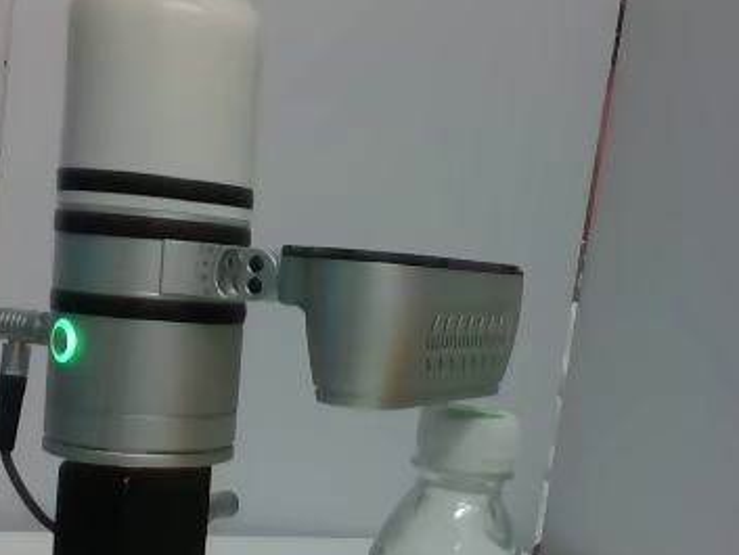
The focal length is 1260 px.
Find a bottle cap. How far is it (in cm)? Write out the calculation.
Pixel: (463, 440)
Edge pixels: (417, 434), (515, 444)
Span in the image = sqrt((515 - 417)**2 + (444 - 434)**2) = 99 px
Physical span ~ 3.1 cm
Depth = focal length * physical span / span in the image = 1260 * 3.1 / 99 = 39.5 cm
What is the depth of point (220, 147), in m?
0.34
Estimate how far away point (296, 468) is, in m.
0.88
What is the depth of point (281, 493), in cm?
87.6
